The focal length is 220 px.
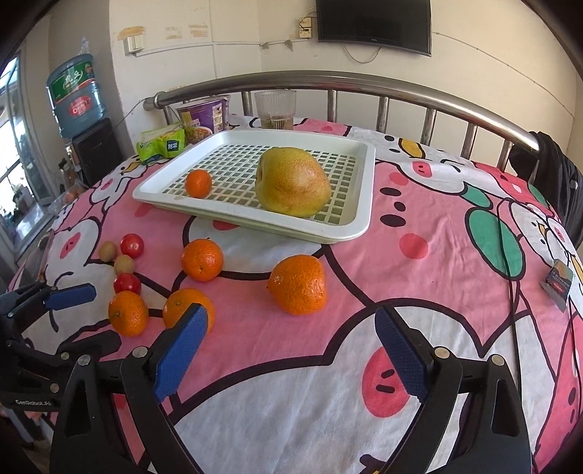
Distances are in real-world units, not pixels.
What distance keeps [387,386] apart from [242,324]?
0.121 m

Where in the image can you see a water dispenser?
(76,98)

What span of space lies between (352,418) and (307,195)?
7.19 inches

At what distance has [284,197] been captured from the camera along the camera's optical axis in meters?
0.196

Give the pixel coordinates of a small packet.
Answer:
(557, 282)

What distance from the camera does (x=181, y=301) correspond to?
0.145 metres

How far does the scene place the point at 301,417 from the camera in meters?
0.115

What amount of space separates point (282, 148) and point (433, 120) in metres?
0.518

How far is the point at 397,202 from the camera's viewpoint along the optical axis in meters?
0.273

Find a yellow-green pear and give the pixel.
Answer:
(293, 181)

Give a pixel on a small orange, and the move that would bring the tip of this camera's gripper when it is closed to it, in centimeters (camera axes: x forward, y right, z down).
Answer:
[198,183], offset (12.3, -11.3, -11.0)

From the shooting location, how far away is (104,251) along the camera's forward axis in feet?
0.672

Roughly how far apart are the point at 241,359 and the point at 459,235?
0.917 feet

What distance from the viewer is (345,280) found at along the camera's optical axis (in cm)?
19.2

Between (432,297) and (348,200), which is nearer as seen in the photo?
(432,297)

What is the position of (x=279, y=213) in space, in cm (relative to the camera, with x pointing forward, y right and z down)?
(20.8, -1.0, -2.8)

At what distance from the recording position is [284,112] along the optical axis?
39.4cm

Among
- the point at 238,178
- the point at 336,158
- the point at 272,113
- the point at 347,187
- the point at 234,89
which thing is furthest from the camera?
the point at 234,89

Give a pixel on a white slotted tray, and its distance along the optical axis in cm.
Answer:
(360,204), 21.2 cm

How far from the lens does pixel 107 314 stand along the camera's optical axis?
164 mm

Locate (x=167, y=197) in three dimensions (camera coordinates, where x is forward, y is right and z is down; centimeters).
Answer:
(23.6, -14.6, -5.5)
